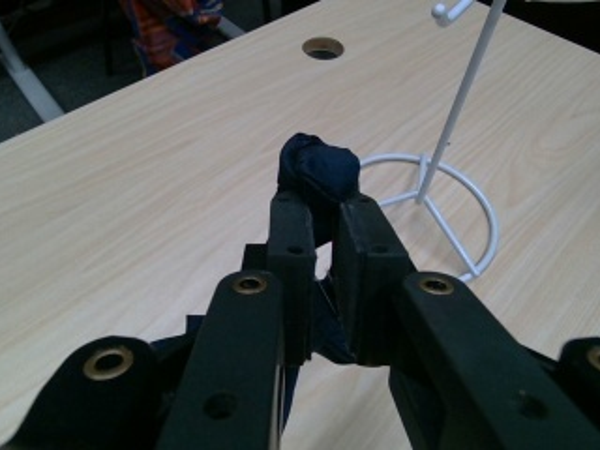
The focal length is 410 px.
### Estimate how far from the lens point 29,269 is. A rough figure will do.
I'd say 296 mm.

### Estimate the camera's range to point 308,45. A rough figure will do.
About 494 mm from the camera.

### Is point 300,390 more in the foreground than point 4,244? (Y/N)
Y

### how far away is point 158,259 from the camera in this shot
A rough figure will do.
Close to 305 mm.

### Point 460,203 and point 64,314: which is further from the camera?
Looks like point 460,203.

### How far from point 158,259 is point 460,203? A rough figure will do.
They're about 252 mm apart.

